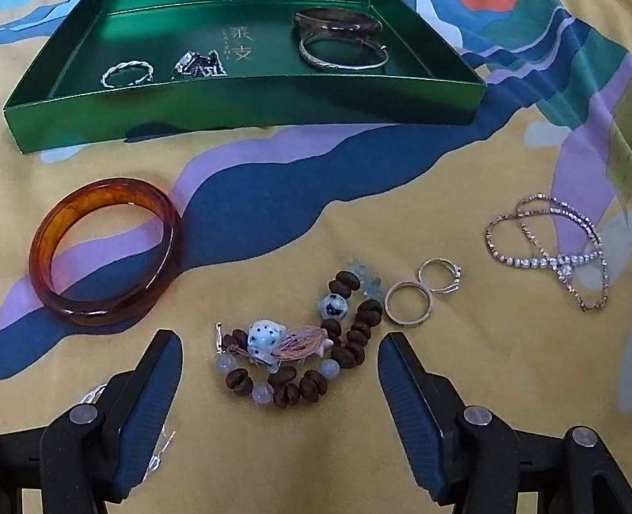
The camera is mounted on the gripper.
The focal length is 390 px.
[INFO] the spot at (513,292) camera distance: 17.1 centimeters
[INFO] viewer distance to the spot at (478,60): 28.0 centimeters
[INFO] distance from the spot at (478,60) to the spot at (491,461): 31.4 centimeters
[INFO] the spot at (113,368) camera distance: 13.1 centimeters
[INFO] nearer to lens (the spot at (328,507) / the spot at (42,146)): The spot at (328,507)
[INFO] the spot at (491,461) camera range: 6.4 centimeters
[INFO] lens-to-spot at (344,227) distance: 18.0 centimeters
